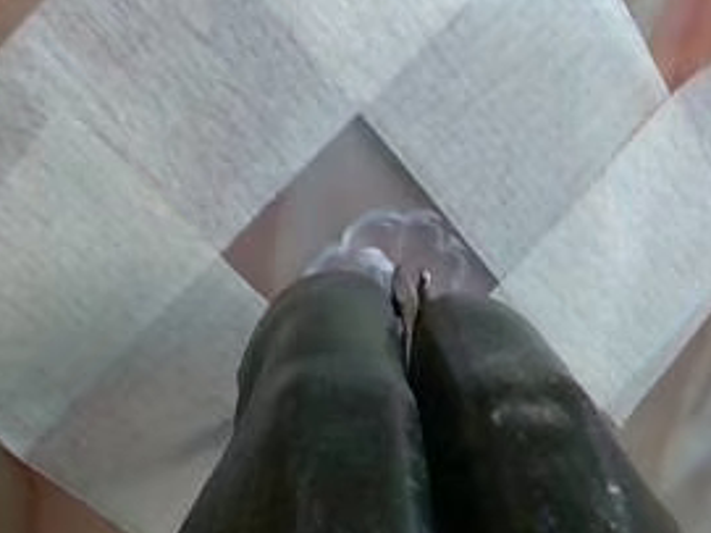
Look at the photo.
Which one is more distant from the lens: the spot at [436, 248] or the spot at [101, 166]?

The spot at [436, 248]

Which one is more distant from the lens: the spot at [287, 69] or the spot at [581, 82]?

The spot at [581, 82]

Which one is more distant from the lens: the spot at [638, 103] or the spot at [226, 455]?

The spot at [638, 103]

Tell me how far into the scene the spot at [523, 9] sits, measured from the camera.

13.3 cm

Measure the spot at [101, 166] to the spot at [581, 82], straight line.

6.4 cm

